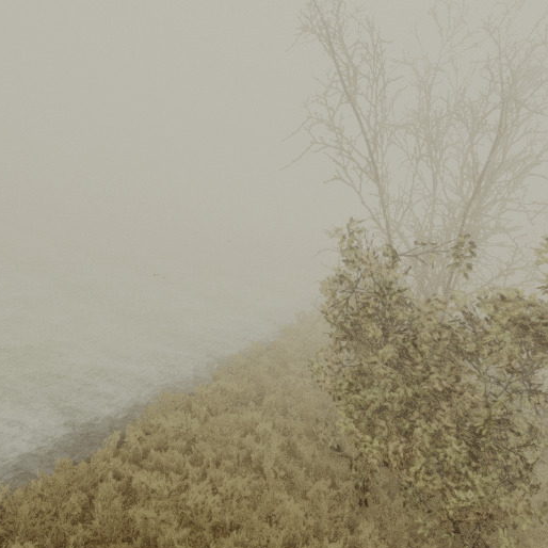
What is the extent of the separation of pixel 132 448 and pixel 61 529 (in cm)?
198

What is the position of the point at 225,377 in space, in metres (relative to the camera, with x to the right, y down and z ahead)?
(-1.50, 3.14, 10.46)

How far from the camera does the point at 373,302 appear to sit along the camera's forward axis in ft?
18.7

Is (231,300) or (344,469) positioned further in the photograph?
(231,300)

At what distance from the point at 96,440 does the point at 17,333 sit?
7421mm

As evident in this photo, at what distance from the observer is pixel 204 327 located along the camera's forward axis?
15.5 metres

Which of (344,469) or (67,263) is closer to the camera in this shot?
(344,469)

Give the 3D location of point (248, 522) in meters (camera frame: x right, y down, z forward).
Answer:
(-0.43, 4.12, 5.89)

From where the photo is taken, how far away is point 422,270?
9.53m

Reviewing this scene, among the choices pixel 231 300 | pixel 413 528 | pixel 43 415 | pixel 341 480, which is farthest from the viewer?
pixel 231 300

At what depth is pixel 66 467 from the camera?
20.1 feet

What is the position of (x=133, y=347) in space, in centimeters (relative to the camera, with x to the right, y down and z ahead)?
(-531, 274, 1280)

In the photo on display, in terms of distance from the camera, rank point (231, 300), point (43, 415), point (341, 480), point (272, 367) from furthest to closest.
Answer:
1. point (231, 300)
2. point (272, 367)
3. point (43, 415)
4. point (341, 480)

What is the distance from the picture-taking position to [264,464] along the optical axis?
7.33m

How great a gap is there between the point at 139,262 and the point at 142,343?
45.0ft

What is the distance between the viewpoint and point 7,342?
1167cm

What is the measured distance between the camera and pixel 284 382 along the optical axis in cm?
1126

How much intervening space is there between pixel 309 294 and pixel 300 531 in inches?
690

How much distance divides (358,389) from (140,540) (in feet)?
13.7

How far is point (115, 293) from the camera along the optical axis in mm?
18283

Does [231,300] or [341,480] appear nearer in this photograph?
[341,480]
